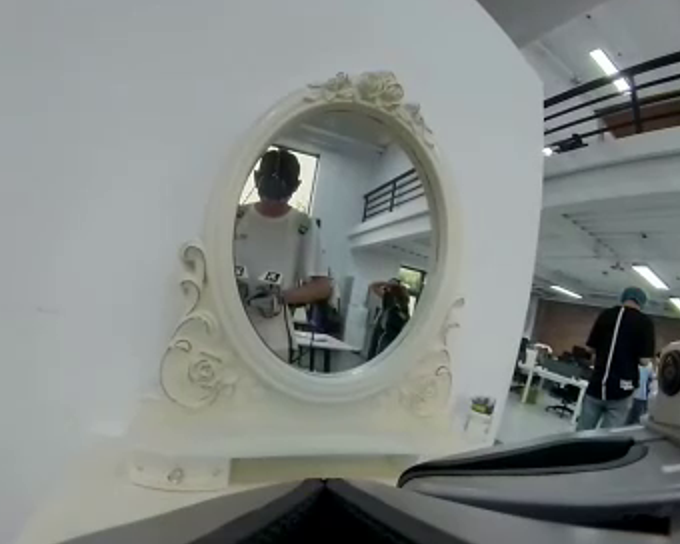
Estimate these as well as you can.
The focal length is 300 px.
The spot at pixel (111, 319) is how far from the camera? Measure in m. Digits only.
0.468
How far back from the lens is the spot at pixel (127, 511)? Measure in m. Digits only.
0.290
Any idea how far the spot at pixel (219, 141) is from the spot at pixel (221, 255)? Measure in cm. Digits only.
22.3
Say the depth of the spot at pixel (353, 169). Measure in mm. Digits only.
685
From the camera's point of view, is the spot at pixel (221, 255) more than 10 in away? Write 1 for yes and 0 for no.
1
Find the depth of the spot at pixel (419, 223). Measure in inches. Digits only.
28.6
